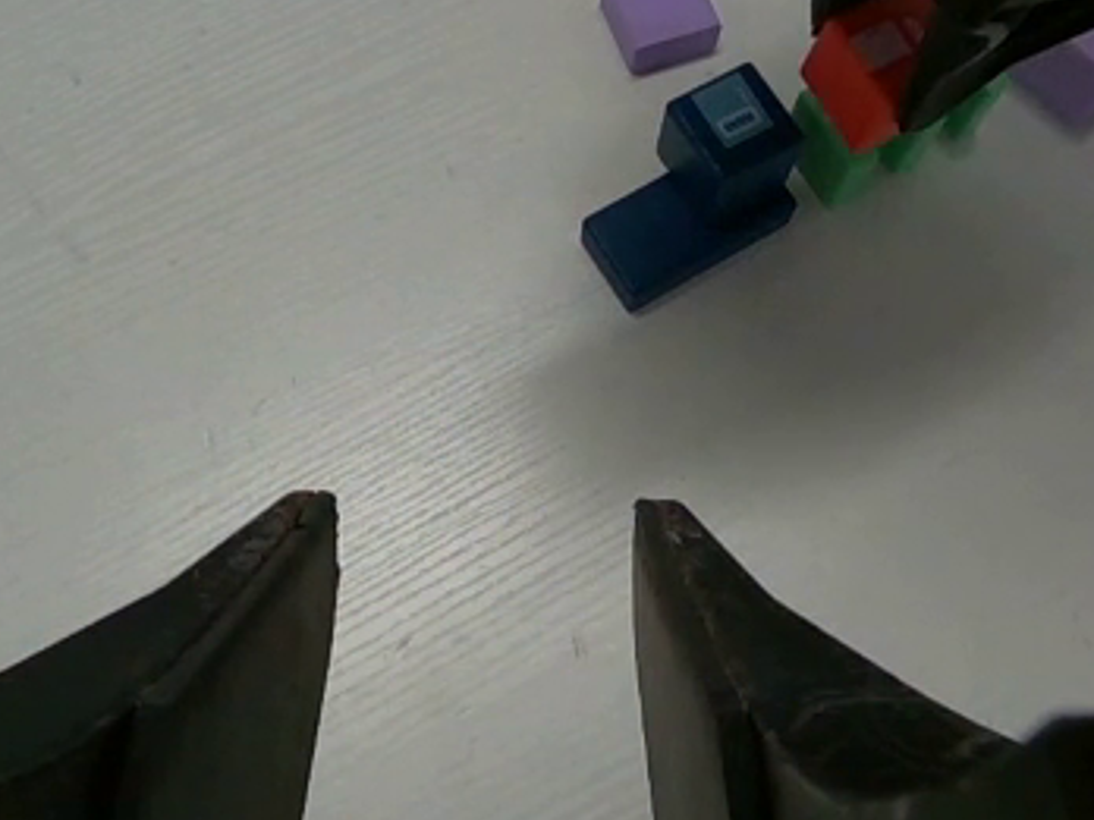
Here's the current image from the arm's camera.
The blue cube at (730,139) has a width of 36 mm.
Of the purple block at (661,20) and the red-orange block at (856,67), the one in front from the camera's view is the red-orange block.
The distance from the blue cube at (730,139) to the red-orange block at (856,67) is 41 mm.
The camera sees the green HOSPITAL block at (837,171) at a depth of 371 mm.
